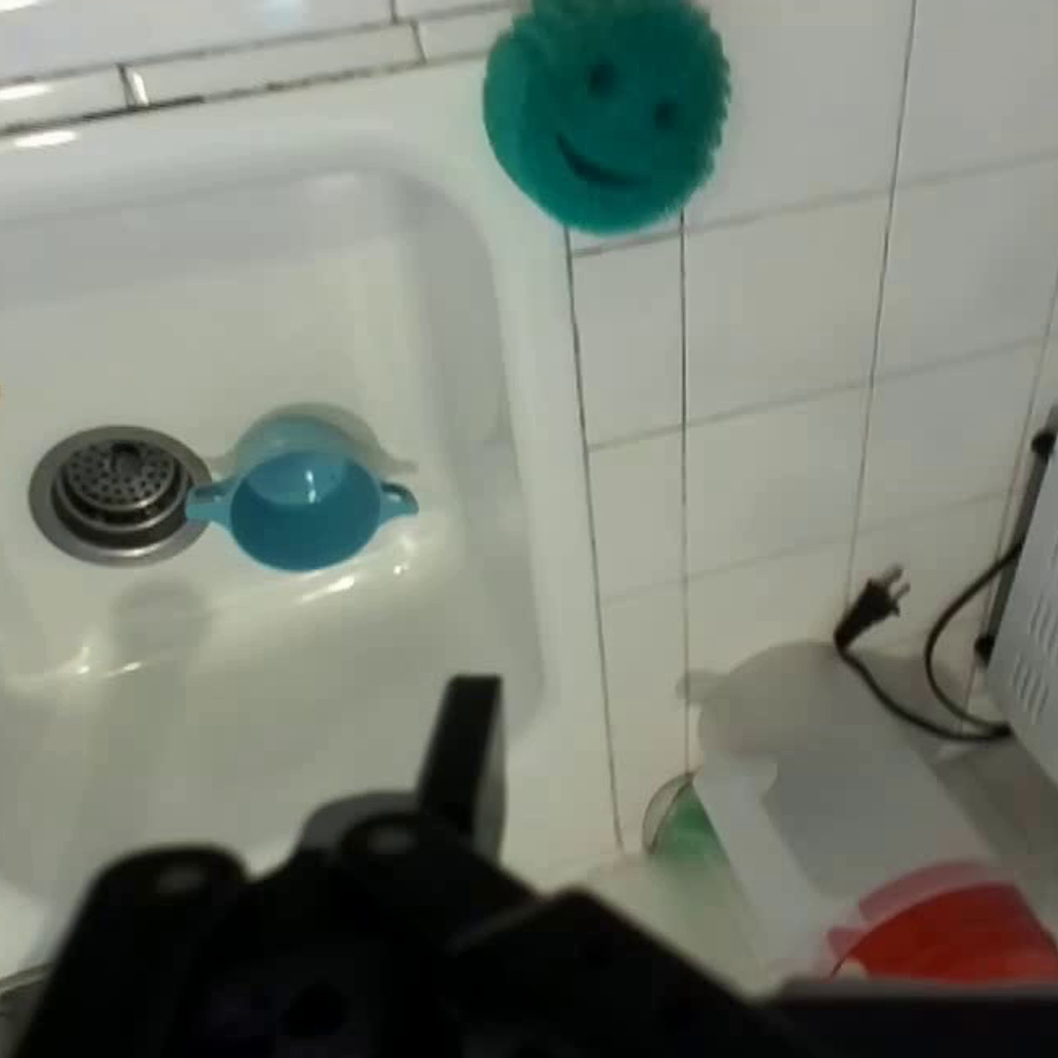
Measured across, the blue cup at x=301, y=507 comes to 9.9 centimeters.
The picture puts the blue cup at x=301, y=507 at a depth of 77.8 centimeters.
